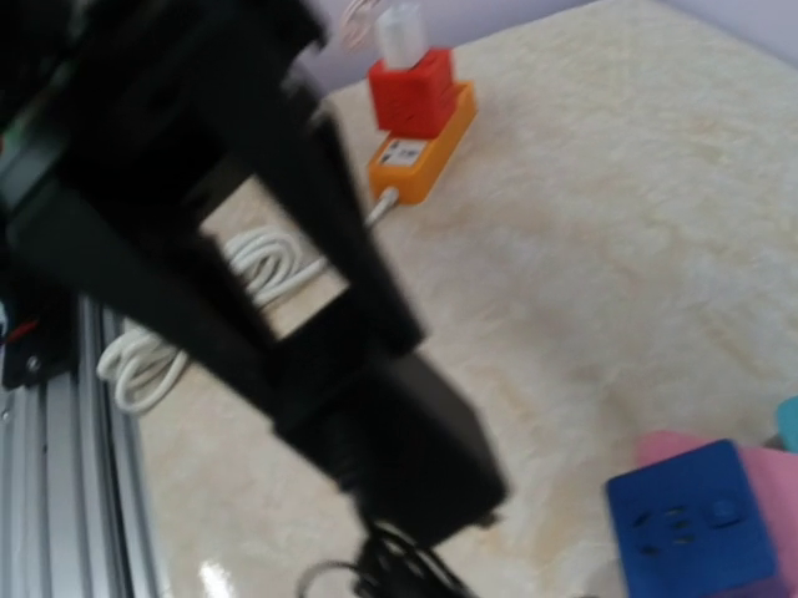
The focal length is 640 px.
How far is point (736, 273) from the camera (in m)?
0.42
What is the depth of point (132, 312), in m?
0.13
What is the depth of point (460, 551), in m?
0.33
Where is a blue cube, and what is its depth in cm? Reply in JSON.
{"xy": [691, 532], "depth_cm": 22.4}
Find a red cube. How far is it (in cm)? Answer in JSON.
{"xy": [414, 100], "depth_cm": 51.8}
